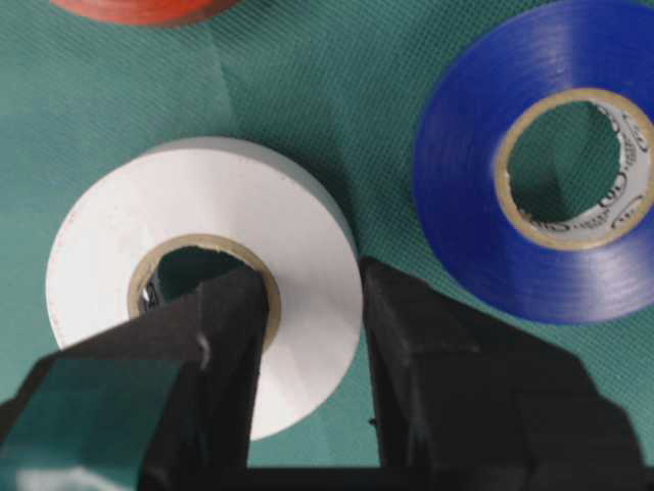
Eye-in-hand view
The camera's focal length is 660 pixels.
| distance between the spot at pixel column 613, row 251 and the spot at pixel column 488, row 47 (cm) | 5.5 |
| depth of the spot at pixel column 481, row 450 (cm) | 7.8 |
| distance camera to the spot at pixel column 413, row 118 (cm) | 16.8 |
| the spot at pixel column 641, row 440 distance from viewpoint (cm) | 18.7 |
| the spot at pixel column 428, row 73 depth estimate (cm) | 16.5 |
| depth at the spot at pixel column 488, row 47 (cm) | 14.4 |
| the spot at pixel column 375, row 89 depth (from camera) (cm) | 16.7 |
